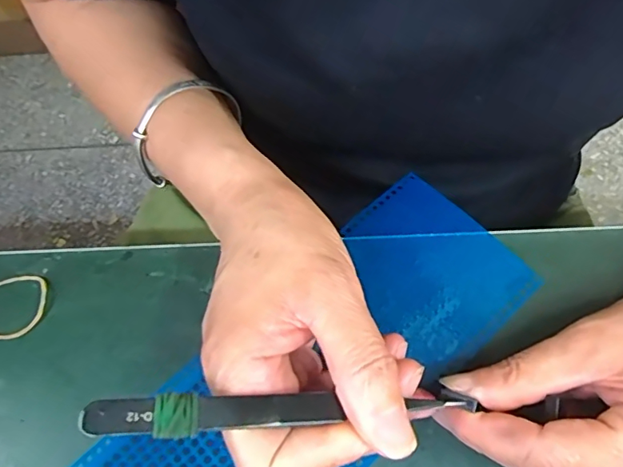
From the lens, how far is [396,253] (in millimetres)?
257

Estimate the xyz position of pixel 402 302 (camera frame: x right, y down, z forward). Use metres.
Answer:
(0.045, 0.034, 0.247)

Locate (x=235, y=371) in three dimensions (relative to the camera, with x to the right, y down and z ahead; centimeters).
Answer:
(-2.5, 4.6, 16.9)

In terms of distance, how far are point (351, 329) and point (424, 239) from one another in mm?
101

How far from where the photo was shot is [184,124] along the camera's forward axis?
250mm

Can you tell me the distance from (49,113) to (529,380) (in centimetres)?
136.9

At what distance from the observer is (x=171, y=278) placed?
0.851 ft

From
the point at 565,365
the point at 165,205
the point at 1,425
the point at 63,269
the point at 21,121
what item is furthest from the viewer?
the point at 21,121

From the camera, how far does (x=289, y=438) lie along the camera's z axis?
164 millimetres

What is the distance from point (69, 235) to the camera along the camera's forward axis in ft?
3.67

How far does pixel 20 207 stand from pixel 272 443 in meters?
1.20

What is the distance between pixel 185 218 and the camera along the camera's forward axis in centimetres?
45.7

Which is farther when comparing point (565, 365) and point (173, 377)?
point (173, 377)

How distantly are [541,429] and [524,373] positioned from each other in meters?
0.02

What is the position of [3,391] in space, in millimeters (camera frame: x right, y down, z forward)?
(-145, 74, 243)

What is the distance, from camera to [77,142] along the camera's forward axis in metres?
1.23

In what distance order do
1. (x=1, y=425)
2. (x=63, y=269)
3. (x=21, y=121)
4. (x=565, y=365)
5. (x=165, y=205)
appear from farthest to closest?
(x=21, y=121) → (x=165, y=205) → (x=63, y=269) → (x=1, y=425) → (x=565, y=365)

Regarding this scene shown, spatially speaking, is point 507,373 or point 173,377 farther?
point 173,377

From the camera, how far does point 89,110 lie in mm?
1266

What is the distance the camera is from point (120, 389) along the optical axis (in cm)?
23.8

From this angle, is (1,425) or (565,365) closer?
(565,365)

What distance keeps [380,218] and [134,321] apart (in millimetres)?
134

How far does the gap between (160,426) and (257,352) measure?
38mm
